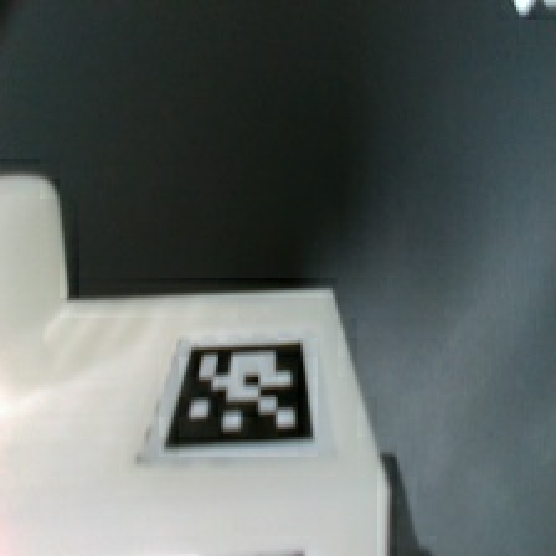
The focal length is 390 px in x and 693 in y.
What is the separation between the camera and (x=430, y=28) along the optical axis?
0.096 metres

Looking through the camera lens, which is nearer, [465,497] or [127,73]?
[127,73]

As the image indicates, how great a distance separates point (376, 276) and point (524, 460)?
2.18 inches

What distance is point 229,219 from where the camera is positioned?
0.101 meters

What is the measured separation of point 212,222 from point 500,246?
0.249 ft

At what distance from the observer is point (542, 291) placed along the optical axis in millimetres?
107

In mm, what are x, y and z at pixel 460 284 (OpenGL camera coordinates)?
(48, -2, -105)

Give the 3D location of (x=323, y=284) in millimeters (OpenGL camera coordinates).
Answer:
(11, -2, -104)

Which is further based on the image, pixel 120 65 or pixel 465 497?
pixel 465 497

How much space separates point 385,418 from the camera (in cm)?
11.1

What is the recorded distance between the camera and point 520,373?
0.110 m

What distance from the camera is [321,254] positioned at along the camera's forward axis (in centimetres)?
10.3

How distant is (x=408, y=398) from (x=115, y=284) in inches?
3.19

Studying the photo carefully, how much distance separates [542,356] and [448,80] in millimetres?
52

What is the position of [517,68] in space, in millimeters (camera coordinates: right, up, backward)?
(59, 29, -98)

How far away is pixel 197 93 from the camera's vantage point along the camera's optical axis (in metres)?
0.096

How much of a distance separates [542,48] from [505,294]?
36 mm

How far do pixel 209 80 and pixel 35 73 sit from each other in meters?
0.041

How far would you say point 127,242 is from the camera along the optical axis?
0.330 ft

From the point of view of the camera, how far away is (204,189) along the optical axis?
0.325 feet
